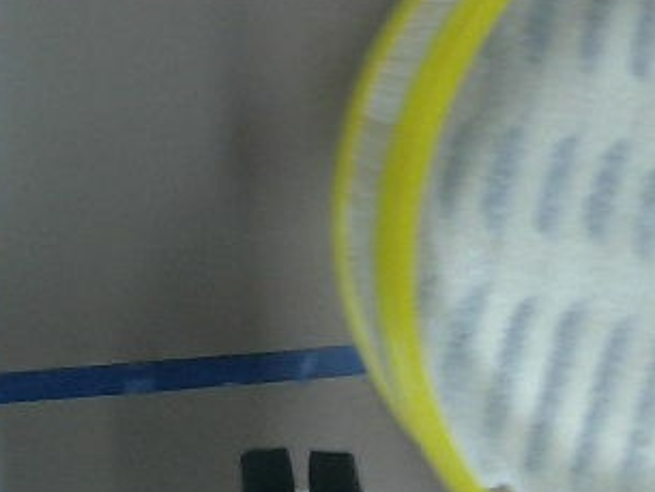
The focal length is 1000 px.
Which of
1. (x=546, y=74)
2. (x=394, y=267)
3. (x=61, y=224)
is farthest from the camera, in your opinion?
(x=61, y=224)

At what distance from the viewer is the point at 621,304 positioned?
11.66 inches

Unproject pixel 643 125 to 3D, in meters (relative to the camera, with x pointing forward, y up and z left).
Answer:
(0.287, 0.034, -0.088)

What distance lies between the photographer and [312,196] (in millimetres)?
312

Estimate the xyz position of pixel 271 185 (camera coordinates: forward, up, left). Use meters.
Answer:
(0.309, 0.019, 0.017)

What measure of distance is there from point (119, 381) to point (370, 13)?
13.8 cm

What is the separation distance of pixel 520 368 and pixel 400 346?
0.194 ft

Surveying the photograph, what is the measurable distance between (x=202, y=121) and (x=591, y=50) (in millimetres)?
113

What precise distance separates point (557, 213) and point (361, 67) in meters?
0.072

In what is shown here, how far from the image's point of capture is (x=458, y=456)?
0.262m

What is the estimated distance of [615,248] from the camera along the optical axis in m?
0.293

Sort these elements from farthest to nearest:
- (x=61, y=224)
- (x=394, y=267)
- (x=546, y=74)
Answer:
(x=61, y=224)
(x=546, y=74)
(x=394, y=267)

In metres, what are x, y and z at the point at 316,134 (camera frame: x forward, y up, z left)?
(0.308, 0.035, 0.003)

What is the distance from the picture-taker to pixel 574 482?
0.977ft

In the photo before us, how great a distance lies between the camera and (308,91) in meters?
0.305

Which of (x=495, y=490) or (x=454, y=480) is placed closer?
(x=454, y=480)

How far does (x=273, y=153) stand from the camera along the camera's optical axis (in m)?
0.307

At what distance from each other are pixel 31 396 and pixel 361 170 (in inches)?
4.92

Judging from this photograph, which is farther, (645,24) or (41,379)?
(41,379)

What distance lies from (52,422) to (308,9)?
0.151m

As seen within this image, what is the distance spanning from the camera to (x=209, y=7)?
0.962 ft

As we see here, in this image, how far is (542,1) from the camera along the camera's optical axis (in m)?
0.271
